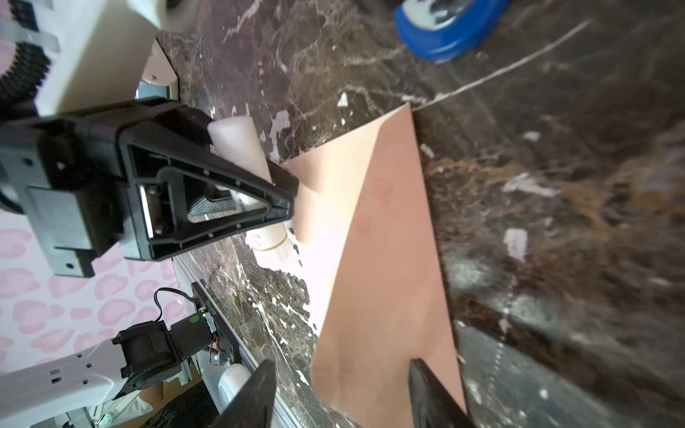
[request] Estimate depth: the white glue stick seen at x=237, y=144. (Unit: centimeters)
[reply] 12.7
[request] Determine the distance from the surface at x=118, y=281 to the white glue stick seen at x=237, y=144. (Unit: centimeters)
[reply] 71.5
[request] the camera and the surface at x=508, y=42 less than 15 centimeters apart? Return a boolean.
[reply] True
